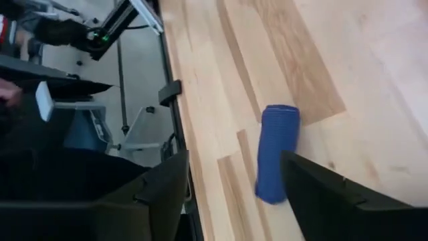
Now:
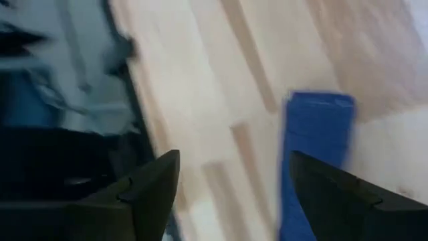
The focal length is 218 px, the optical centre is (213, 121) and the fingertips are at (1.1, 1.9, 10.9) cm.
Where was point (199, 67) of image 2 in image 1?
[219, 98]
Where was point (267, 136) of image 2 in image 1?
[256, 136]
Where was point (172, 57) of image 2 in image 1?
[204, 92]
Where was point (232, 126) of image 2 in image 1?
[237, 132]
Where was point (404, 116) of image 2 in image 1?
[327, 121]
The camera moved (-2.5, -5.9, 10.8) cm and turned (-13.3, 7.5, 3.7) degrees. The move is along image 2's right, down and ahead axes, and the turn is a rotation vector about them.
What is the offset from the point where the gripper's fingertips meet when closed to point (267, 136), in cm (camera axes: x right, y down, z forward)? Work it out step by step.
Match in image 1: (256, 136)
Lens distortion: small
With the camera's turn undone = (256, 136) rotated by (13.3, -7.5, -3.7) degrees = (226, 83)
Disparity in y = 83 - 136 = -53 px
Pixels from centre = 83 - 121 = -38 px
Depth = (focal length * move down - pixels from centre * move ahead) / disparity = (218 * (-5.9) - (-38) * 10.8) / (-53) = (-1286.2 - (-410.4)) / (-53) = -875.8 / (-53) = 16.5 cm
Right of the camera = (x - centre x) * depth / focal length = (267 - 213) * 16.5 / 218 = 4.1 cm
Down from the camera = (y - centre y) * depth / focal length = (136 - 121) * 16.5 / 218 = 1.1 cm
Offset = (right, down, depth) - fingertips = (4.1, 1.1, 16.5) - (1.1, 1.9, 10.9) = (3.0, -0.8, 5.6) cm
Would the fingertips close on that exact spot? no
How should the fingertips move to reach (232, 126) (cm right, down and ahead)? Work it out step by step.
Match in image 1: (237, 132)
Lens distortion: small
With the camera's turn undone = (237, 132) rotated by (13.3, -7.5, -3.7) degrees = (207, 80)
Disparity in y = 80 - 126 = -46 px
Pixels from centre = 80 - 121 = -41 px
Depth = (focal length * move down - pixels from centre * move ahead) / disparity = (218 * (-5.9) - (-41) * 10.8) / (-46) = (-1286.2 - (-442.8)) / (-46) = -843.4 / (-46) = 18.3 cm
Right of the camera = (x - centre x) * depth / focal length = (232 - 213) * 18.3 / 218 = 1.6 cm
Down from the camera = (y - centre y) * depth / focal length = (126 - 121) * 18.3 / 218 = 0.4 cm
Offset = (right, down, depth) - fingertips = (1.6, 0.4, 18.3) - (1.1, 1.9, 10.9) = (0.5, -1.5, 7.4) cm
Would the fingertips close on that exact spot? no
